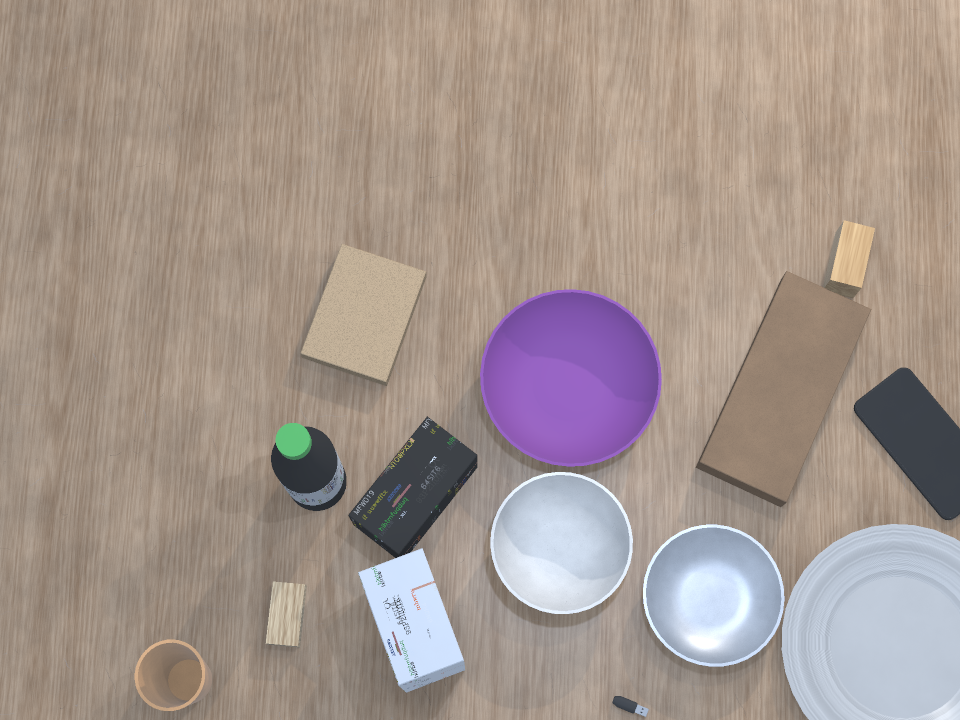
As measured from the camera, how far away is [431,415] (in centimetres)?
171.5

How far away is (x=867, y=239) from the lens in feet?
5.63

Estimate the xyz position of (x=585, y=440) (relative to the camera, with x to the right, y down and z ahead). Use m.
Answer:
(0.106, 0.081, 1.699)

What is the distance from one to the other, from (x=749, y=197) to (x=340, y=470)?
1.712 feet

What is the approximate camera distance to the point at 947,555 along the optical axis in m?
1.67

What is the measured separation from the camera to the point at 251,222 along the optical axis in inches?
69.37

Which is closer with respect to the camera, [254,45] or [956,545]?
[956,545]

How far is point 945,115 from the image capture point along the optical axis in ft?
5.88

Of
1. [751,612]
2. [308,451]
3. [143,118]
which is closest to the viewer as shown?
[308,451]

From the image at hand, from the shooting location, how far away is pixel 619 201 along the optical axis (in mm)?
1768

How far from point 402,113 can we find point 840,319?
0.51m

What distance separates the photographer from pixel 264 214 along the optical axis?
176.4 centimetres

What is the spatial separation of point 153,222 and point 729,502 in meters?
0.66

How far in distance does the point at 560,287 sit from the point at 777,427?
26.5 cm

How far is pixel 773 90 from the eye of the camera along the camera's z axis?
5.895 feet

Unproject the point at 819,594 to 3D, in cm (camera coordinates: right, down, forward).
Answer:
(33.5, 23.1, 166.3)

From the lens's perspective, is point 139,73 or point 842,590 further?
point 139,73

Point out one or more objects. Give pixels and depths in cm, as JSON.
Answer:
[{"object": "bottle", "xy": [308, 467], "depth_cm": 152.7}, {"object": "plug", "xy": [629, 705], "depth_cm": 163.9}]
